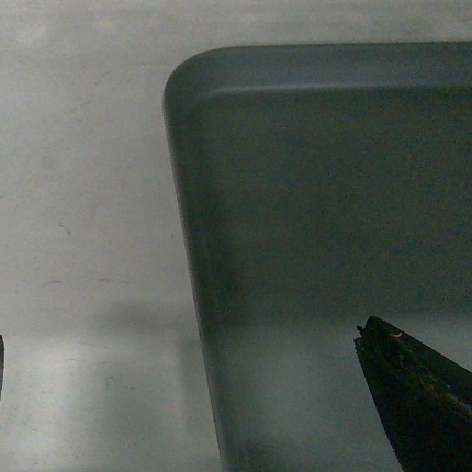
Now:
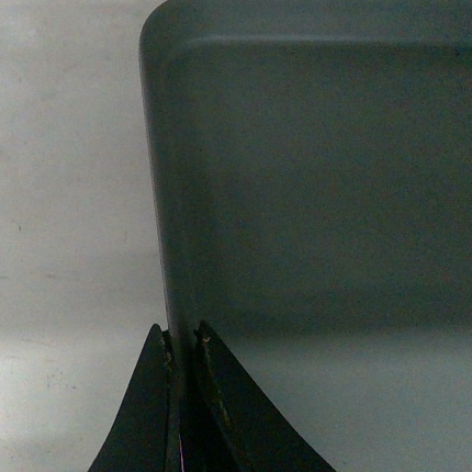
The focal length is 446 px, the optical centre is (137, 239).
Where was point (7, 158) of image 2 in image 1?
[51, 164]
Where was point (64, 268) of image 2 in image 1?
[115, 271]
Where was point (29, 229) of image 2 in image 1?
[78, 234]
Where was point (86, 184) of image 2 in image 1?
[130, 189]
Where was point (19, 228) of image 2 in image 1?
[68, 233]
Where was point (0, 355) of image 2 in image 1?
[59, 357]
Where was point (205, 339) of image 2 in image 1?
on the gripper
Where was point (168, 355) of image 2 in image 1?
on the gripper
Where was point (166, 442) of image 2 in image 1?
on the gripper
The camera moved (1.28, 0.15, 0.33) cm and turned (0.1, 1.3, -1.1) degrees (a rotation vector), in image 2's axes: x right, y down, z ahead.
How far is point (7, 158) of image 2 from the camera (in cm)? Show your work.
Match in image 1: (51, 164)
Lens distortion: small
Corrected for the turn = (51, 164) rotated by (-0.1, -1.3, 1.1) degrees = (42, 163)
Shift in x = 42 − 7 = 35 px
Pixels from centre = 42 − 137 = -95 px
Depth = (focal length × move right − pixels from centre × move ahead) ÷ shift = (446 × 1.28 − (-95) × 0.33) ÷ 35 = (570.88 − (-31.35)) ÷ 35 = 602.23 ÷ 35 = 17.2 cm
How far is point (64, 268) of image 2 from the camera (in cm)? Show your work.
Match in image 1: (115, 271)
Lens distortion: small
Corrected for the turn = (115, 271) rotated by (-0.1, -1.3, 1.1) degrees = (104, 271)
Shift in x = 104 − 64 = 40 px
Pixels from centre = 104 − 137 = -33 px
Depth = (focal length × move right − pixels from centre × move ahead) ÷ shift = (446 × 1.28 − (-33) × 0.33) ÷ 40 = (570.88 − (-10.89)) ÷ 40 = 581.77 ÷ 40 = 14.5 cm
